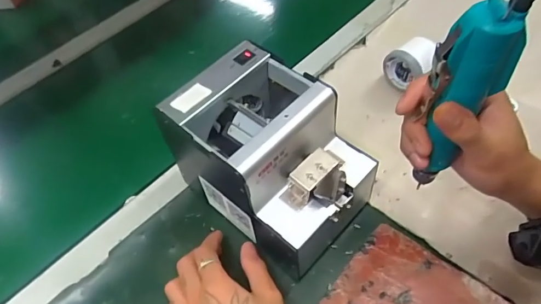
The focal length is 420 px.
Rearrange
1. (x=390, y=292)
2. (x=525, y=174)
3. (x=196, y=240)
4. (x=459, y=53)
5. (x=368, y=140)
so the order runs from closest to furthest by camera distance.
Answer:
(x=459, y=53) < (x=525, y=174) < (x=390, y=292) < (x=196, y=240) < (x=368, y=140)

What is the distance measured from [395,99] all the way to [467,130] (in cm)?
27.4

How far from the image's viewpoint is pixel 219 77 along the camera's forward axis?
1.336 feet

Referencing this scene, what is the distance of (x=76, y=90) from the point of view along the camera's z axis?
0.71m

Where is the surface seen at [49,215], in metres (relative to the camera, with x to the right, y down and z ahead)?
(-0.413, 0.119, 0.786)

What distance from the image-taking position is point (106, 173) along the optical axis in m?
0.82

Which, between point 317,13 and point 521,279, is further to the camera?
point 317,13

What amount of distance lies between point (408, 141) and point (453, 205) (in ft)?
0.52

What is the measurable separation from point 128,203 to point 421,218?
341 millimetres

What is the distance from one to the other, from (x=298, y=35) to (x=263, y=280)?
1.04 metres

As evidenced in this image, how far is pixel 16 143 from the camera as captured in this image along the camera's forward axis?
70.8cm

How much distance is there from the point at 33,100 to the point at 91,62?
11.0 cm

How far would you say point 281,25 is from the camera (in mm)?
1205

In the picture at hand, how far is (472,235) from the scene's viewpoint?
0.44 m

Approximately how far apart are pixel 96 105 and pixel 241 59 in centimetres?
42.7

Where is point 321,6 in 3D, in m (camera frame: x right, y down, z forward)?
(0.153, -0.440, 1.270)

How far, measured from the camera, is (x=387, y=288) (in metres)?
0.38

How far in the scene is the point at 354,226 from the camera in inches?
18.17

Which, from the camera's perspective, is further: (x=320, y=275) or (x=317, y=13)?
(x=317, y=13)

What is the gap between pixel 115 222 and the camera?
0.49 m

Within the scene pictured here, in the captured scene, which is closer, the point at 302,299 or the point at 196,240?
the point at 302,299

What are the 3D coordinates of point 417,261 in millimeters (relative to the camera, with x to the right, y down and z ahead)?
(137, 102, 393)

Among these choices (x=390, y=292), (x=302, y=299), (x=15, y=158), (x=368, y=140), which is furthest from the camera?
(x=15, y=158)
